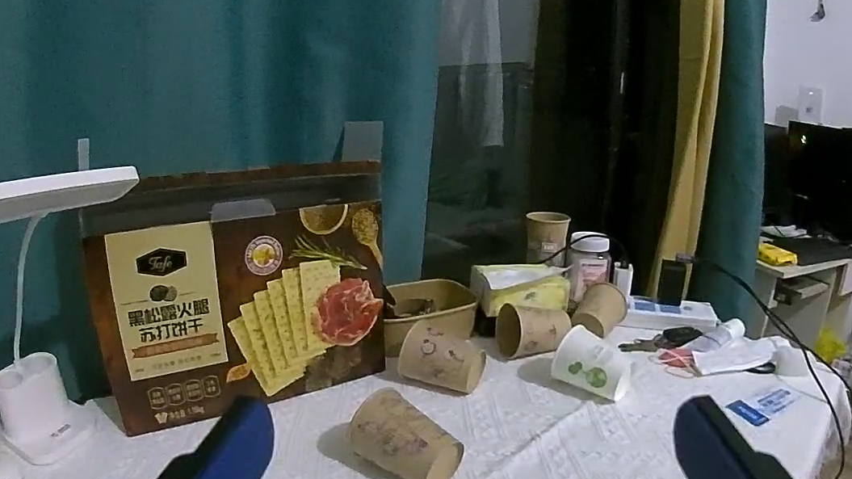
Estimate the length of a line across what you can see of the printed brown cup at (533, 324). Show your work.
Physical size ≈ 6.4 cm
Opposite edges: (529, 356), (536, 307)
Size in the image = √((536 − 529)² + (356 − 307)²) = 49 px
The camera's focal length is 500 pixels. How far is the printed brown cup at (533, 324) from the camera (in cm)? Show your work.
Depth = focal length × physical size ÷ size in the image = 500 × 6.4 ÷ 49 = 65.3 cm
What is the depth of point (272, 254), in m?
0.48
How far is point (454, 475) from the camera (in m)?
0.43
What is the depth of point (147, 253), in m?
0.40
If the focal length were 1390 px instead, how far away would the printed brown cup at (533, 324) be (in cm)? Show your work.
Depth = focal length × physical size ÷ size in the image = 1390 × 6.4 ÷ 49 = 181.6 cm
